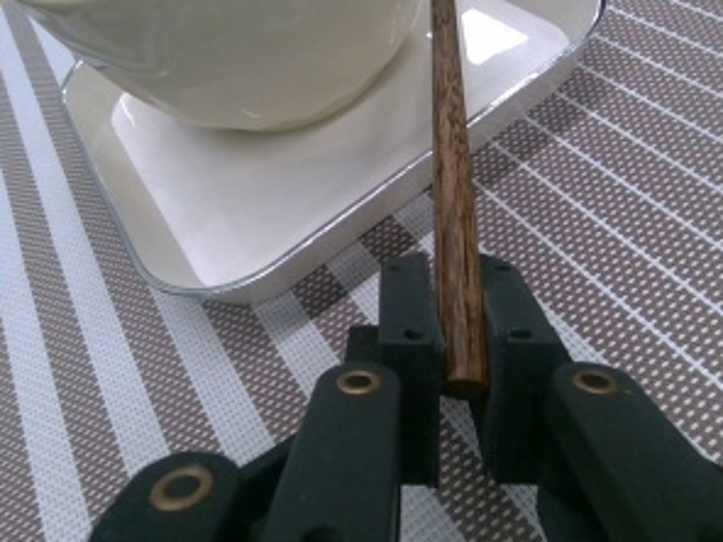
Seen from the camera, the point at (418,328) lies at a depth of 0.081 metres.
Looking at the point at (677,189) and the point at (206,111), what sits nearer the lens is the point at (677,189).
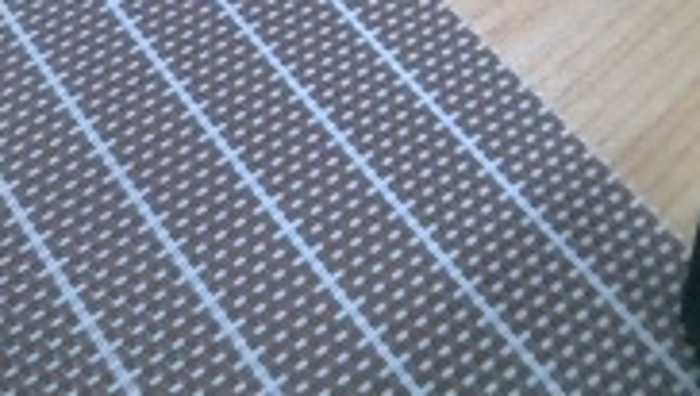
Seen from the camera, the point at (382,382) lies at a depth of 0.098 metres.
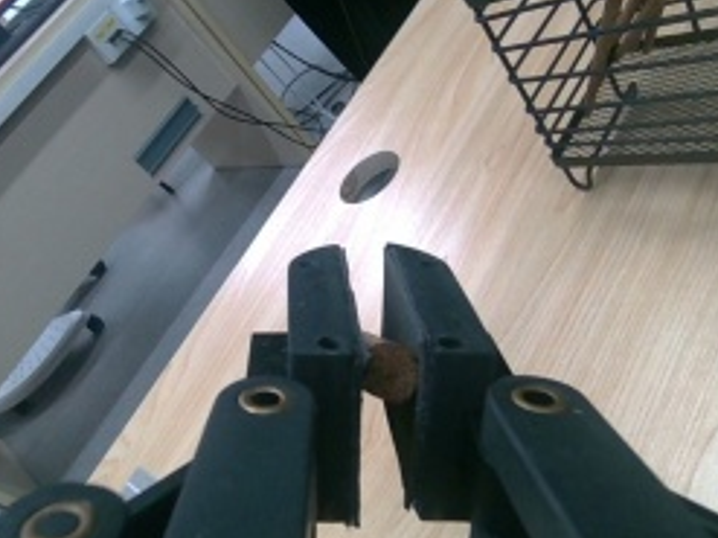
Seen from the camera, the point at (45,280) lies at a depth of 1.354 metres.
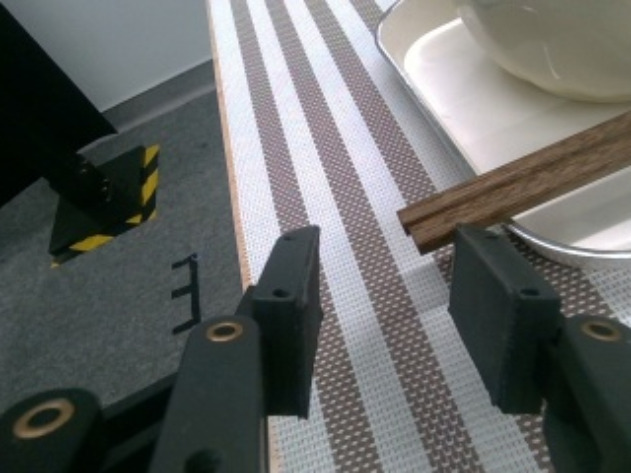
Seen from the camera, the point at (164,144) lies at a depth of 1.367 metres.
